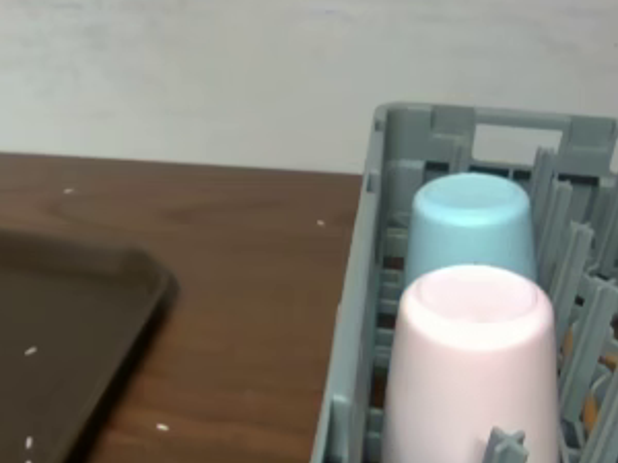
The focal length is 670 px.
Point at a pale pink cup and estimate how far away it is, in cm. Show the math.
Location: (470, 385)
Endpoints: (386, 394), (555, 394)
Apparent span = 555 - 386 = 169 px
Actual span ≈ 6.2 cm
Depth = focal length * actual span / apparent span = 670 * 6.2 / 169 = 24.6 cm
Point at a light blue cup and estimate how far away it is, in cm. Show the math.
Location: (470, 227)
Endpoints: (410, 230), (529, 224)
Apparent span = sqrt((529 - 410)^2 + (230 - 224)^2) = 119 px
Actual span ≈ 5.5 cm
Depth = focal length * actual span / apparent span = 670 * 5.5 / 119 = 31.0 cm
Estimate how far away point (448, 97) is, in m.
0.576
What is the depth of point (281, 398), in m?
0.359
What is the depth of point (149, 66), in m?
0.592
